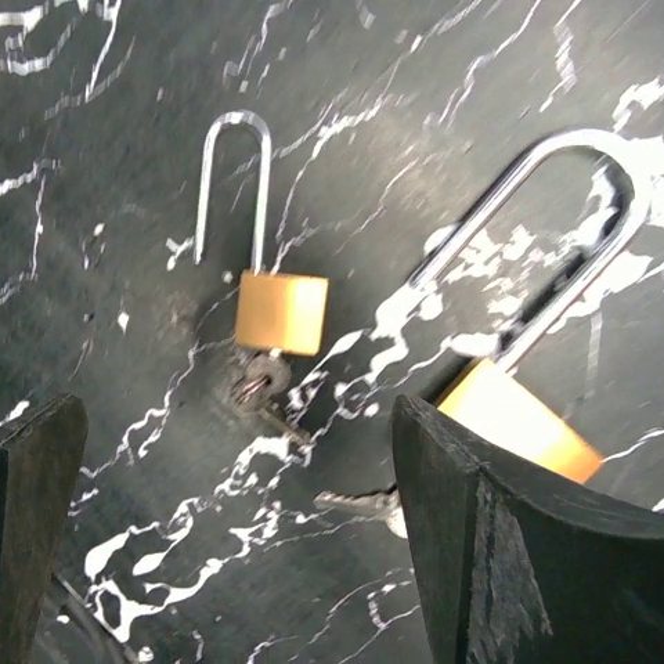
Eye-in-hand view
side-to-side offset of the narrow silver shackle near (262, 208) from fingertips
In millimeters, please. Use signs: + is right. +7
How far ahead of the fingertips, along the gripper's axis, is the narrow silver shackle near (262, 208)? In millimeters, please. 89
With 32 mm more along my pointing direction, would I still be short of the long silver shackle near (631, 219)? Return a boolean. True
How far must the end effector move forward until its tips are level with the dark key near (257, 385)? In millimeters, please. 49
